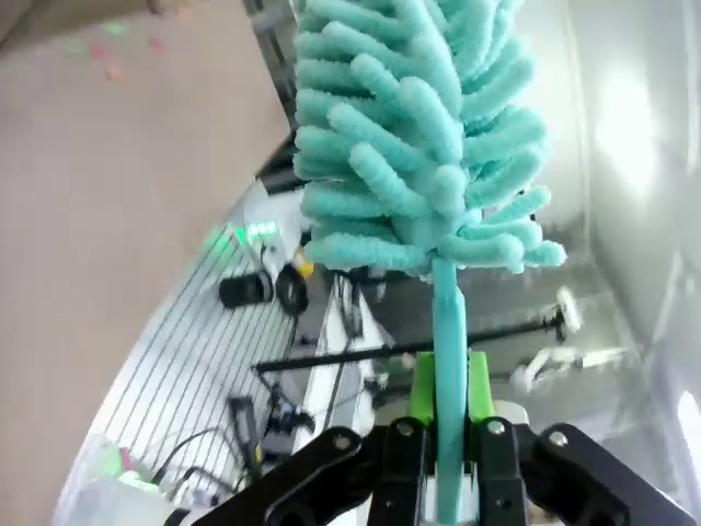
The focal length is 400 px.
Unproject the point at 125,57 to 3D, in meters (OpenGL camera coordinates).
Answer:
(-0.343, 0.321, -0.474)

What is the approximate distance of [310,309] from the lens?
1219 millimetres

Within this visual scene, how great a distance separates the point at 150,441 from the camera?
0.573m

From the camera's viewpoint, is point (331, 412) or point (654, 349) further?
point (654, 349)

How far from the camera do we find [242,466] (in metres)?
0.786

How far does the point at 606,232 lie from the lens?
3.106 meters

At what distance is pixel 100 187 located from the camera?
0.427 metres

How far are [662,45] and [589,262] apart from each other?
2387 mm

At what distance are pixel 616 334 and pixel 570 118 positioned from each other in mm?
1962

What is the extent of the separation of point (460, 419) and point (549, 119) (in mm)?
3821

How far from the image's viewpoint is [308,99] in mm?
112

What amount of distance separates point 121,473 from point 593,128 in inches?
146.55

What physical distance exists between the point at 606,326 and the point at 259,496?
3.541 metres

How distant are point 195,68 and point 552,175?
144.78 inches

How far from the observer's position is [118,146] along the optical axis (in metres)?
0.462

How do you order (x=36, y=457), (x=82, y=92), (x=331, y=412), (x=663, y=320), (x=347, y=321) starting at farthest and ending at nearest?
(x=663, y=320)
(x=347, y=321)
(x=331, y=412)
(x=82, y=92)
(x=36, y=457)

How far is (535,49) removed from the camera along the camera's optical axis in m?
2.824

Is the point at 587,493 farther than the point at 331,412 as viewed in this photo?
No

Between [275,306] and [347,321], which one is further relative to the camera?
[347,321]

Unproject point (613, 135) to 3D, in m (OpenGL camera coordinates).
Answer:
(2.032, 1.036, -2.488)

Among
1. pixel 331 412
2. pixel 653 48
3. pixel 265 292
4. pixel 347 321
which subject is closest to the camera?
pixel 265 292

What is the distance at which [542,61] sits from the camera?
9.392 feet

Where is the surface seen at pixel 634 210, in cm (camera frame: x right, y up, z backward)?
(211.2, 43.4, -241.8)
